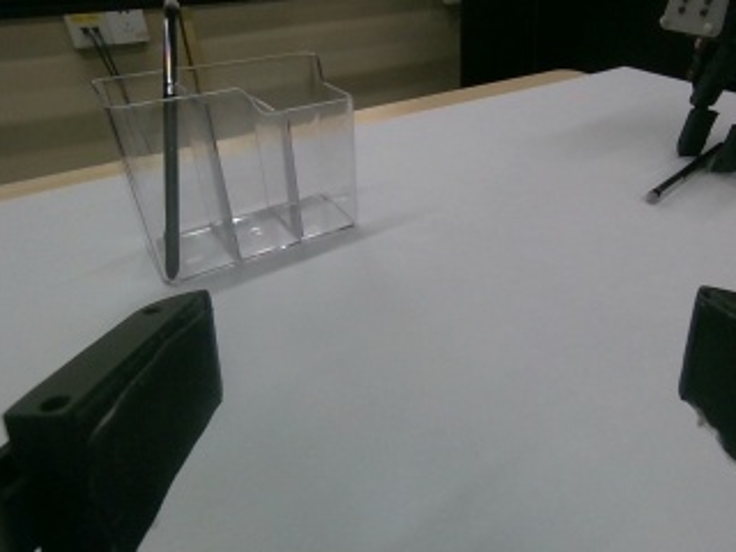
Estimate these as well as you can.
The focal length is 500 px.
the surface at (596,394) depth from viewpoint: 21 centimeters.
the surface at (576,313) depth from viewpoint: 26 centimeters.
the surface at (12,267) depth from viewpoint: 32 centimeters.
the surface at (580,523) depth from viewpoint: 17 centimeters.
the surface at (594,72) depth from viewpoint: 132 centimeters.
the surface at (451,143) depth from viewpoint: 46 centimeters.
